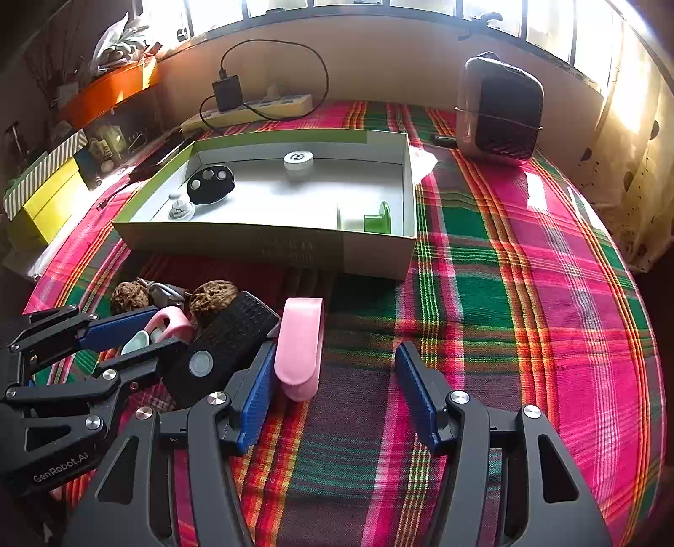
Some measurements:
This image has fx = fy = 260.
Not the length, the width: how wide is the pink clip at pixel (300, 349)? Answer in millimetres.

19

Which has the larger depth value, the pink clip at pixel (300, 349) or the small heater at pixel (499, 114)?

small heater

Where along the depth axis is the power strip at pixel (284, 108), counting from the camera? Answer in millimetres.

349

So how far is the pink clip at pixel (300, 349) from the power strip at pixel (284, 108)? Answer in millimetres.

403

